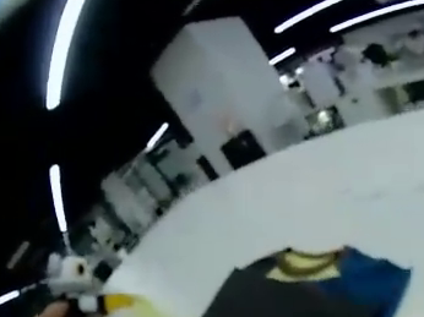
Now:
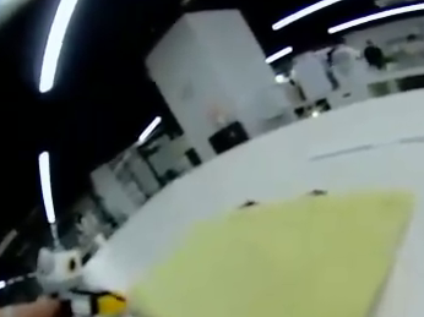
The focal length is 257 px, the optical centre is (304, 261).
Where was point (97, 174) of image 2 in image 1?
[106, 181]
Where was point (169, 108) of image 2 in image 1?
[178, 116]
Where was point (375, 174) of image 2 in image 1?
[388, 227]
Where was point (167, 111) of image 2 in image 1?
[175, 120]
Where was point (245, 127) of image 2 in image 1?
[256, 137]
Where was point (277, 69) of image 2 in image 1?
[281, 69]
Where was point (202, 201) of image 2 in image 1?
[230, 229]
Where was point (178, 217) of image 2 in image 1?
[207, 243]
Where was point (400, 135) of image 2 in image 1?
[409, 177]
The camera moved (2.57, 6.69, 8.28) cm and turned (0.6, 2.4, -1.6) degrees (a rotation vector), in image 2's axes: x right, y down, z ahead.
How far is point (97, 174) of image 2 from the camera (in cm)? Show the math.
Match in image 1: (106, 181)
Lens distortion: too large to triangulate
Depth ≈ 413.8 cm
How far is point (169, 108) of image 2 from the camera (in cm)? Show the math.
Match in image 1: (178, 116)
Lens distortion: too large to triangulate
Depth ≈ 255.4 cm
